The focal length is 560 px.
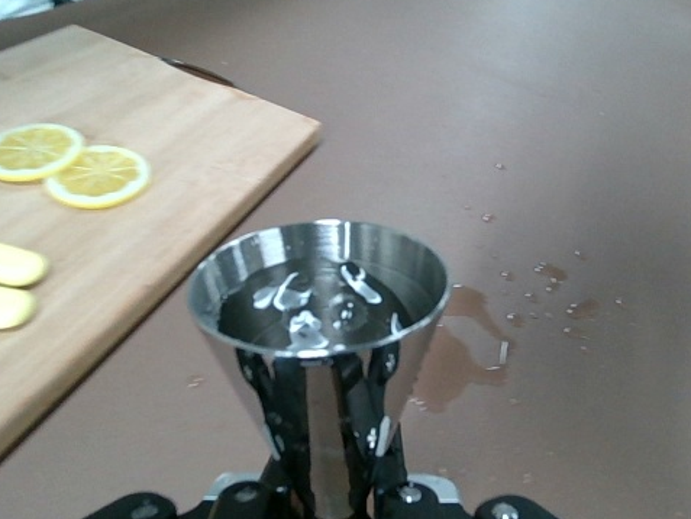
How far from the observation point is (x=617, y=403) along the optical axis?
323 millimetres

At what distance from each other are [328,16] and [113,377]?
19.45 inches

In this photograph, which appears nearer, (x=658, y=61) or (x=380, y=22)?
(x=380, y=22)

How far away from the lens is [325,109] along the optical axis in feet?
1.61

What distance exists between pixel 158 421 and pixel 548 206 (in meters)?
0.33

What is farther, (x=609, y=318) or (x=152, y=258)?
(x=609, y=318)

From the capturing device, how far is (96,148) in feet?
1.21

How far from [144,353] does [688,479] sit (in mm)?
298

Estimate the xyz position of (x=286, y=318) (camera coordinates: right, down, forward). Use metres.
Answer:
(-0.013, 0.013, 0.123)

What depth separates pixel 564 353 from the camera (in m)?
0.34

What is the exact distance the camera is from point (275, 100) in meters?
0.49

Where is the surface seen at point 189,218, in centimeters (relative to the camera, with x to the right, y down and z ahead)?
(-9.4, -2.5, 34.4)

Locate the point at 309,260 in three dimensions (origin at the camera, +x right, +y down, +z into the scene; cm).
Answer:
(-0.8, 0.0, 12.7)

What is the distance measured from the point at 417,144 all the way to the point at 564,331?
207 millimetres

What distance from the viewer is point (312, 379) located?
3.54 inches

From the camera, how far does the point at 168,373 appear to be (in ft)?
0.95

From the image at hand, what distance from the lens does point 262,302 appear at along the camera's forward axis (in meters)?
0.12

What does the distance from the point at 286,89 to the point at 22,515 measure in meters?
0.38

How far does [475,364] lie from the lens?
32.6 centimetres

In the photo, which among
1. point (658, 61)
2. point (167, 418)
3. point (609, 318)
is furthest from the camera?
point (658, 61)

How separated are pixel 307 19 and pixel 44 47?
276mm

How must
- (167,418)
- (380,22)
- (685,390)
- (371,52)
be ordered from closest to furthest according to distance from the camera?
(167,418) < (685,390) < (371,52) < (380,22)

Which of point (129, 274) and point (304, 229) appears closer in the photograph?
point (304, 229)
